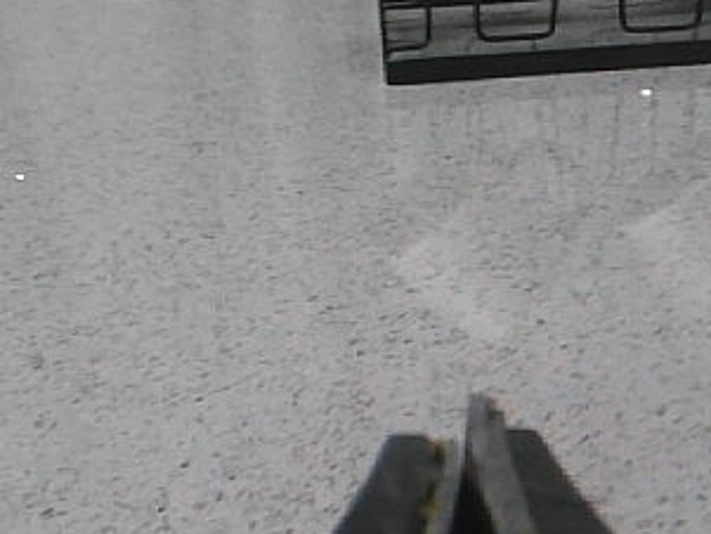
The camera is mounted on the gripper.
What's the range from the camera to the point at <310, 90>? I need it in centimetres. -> Roughly 63.2cm from the viewpoint.
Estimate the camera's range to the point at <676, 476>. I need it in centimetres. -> Depth: 34.1cm.
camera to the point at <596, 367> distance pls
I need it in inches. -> 15.4in.
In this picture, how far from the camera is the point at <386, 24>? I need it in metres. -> I'd estimate 0.716m.
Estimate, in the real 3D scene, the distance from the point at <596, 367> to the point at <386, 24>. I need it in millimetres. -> approx 379mm
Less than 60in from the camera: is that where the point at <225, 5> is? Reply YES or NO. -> YES
